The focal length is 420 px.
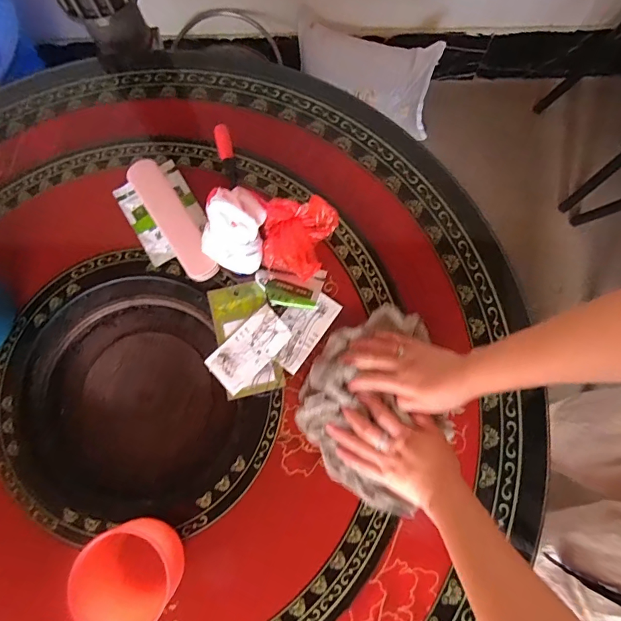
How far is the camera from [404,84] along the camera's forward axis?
3.941 ft

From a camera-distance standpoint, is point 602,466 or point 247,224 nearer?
point 247,224

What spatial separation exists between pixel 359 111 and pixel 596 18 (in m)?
1.106

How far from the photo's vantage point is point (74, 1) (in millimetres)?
649

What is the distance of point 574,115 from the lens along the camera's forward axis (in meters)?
1.413

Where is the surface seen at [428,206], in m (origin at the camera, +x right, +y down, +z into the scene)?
(0.185, -0.164, 0.652)

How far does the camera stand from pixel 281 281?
56.6 centimetres

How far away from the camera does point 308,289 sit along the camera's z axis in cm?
56.6

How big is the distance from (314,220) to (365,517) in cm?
39.4

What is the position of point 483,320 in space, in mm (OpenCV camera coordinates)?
(257, 14, 614)

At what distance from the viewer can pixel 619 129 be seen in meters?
1.413

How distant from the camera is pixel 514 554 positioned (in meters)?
0.400

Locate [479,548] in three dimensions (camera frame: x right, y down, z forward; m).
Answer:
(0.165, 0.232, 0.402)

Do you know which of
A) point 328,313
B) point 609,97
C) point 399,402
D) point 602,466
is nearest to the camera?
point 399,402

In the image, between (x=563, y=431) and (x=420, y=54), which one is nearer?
(x=563, y=431)

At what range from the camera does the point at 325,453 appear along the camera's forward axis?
0.534 m

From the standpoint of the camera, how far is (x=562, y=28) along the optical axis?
3.926 ft

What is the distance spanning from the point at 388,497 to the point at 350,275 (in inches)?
11.68

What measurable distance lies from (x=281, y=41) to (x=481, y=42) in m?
0.593

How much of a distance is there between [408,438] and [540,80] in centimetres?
138.4

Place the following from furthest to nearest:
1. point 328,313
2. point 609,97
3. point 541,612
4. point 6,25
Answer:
point 609,97 > point 6,25 > point 328,313 > point 541,612

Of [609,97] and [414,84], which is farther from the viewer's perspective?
[609,97]

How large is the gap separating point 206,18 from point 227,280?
99.0 centimetres
